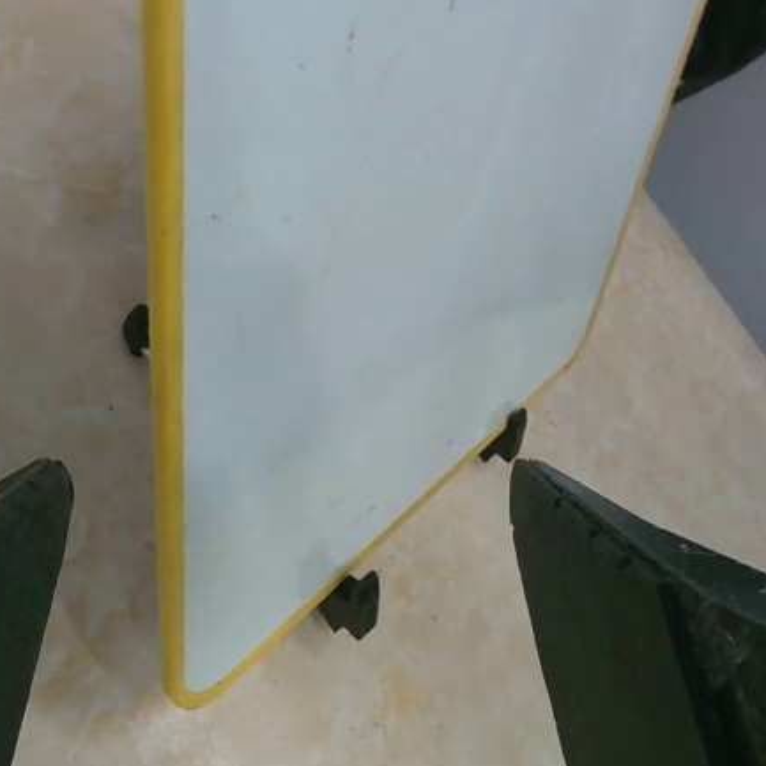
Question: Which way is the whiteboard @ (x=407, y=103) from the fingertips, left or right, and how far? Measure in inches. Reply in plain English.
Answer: The side-to-side move that centers the gripper on the whiteboard @ (x=407, y=103) is 1.3 in to the right.

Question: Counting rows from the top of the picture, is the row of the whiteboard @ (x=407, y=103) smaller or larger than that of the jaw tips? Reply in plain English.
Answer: The row number is smaller for the whiteboard @ (x=407, y=103).

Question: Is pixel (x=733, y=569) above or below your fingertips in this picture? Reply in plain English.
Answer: In the picture, pixel (x=733, y=569) is below the fingertips.

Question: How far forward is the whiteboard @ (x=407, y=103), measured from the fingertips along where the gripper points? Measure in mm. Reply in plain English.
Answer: In the pointing direction, the distance still to close between the jaws and the whiteboard @ (x=407, y=103) is 106 mm.

